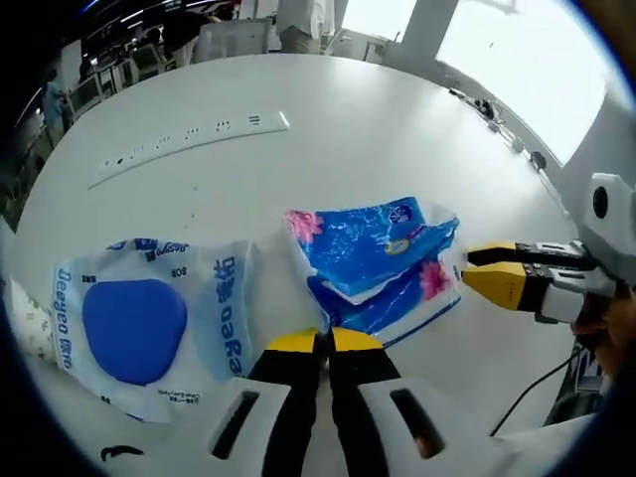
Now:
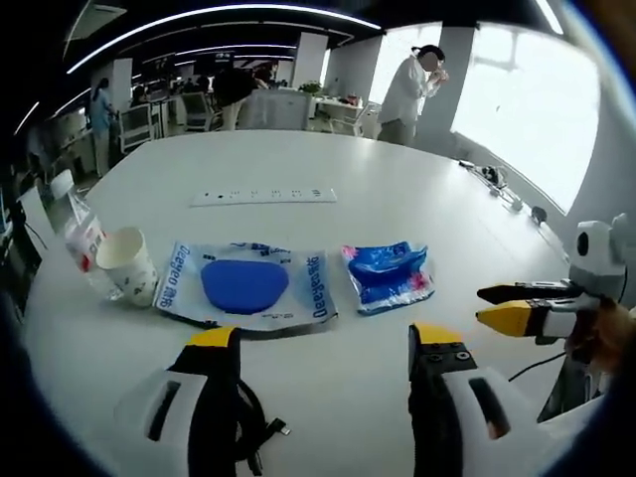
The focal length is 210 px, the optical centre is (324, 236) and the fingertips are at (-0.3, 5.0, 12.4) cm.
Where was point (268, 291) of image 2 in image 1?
[159, 340]
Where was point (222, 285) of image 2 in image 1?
[103, 333]
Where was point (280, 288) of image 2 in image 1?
[176, 333]
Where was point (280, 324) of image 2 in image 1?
[184, 411]
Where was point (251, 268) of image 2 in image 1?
[131, 296]
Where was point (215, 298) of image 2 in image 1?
[100, 356]
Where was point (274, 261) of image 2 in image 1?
[163, 276]
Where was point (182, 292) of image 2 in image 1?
[75, 344]
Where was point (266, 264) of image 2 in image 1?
[152, 284]
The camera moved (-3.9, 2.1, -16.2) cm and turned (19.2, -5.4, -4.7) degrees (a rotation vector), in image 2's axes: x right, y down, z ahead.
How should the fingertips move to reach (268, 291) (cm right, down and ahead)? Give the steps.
In image 1: (159, 340)
Lens distortion: too large to triangulate
Estimated depth ~ 23.0 cm
Right of the camera ~ -6.4 cm
Down from the camera ~ 6.4 cm
Offset = (right, down, depth) - fingertips = (-6.4, 6.4, 23.0) - (-0.3, 5.0, 12.4) = (-6.1, 1.4, 10.6) cm
Would the fingertips close on that exact spot? no
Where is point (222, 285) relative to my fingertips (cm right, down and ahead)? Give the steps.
In image 1: (103, 333)
Lens distortion: too large to triangulate
Estimated depth ~ 22.1 cm
Right of the camera ~ -12.0 cm
Down from the camera ~ 5.8 cm
Offset = (right, down, depth) - fingertips = (-12.0, 5.8, 22.1) - (-0.3, 5.0, 12.4) = (-11.7, 0.8, 9.7) cm
Would the fingertips close on that exact spot? no
